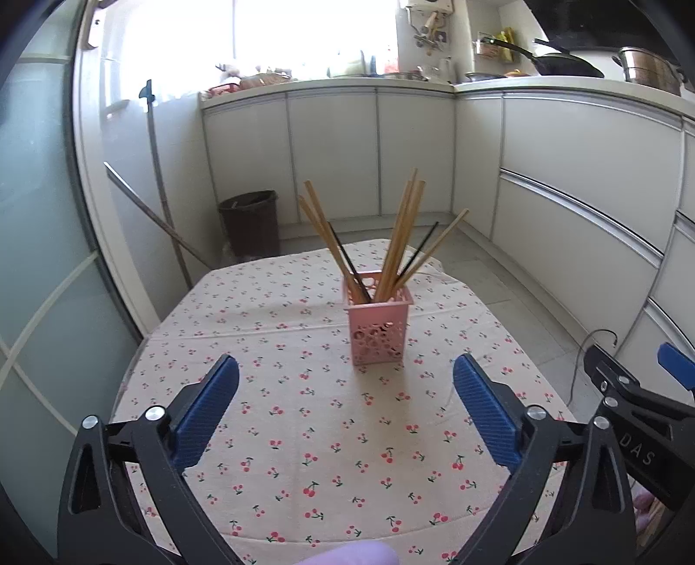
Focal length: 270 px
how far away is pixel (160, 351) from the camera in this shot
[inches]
14.5 inches

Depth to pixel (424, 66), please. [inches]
47.8 inches

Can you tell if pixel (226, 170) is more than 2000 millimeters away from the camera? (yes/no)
no

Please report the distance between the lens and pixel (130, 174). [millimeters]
499 millimeters

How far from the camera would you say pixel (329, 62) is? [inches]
48.8 inches

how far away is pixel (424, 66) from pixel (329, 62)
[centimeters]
59.1 centimeters

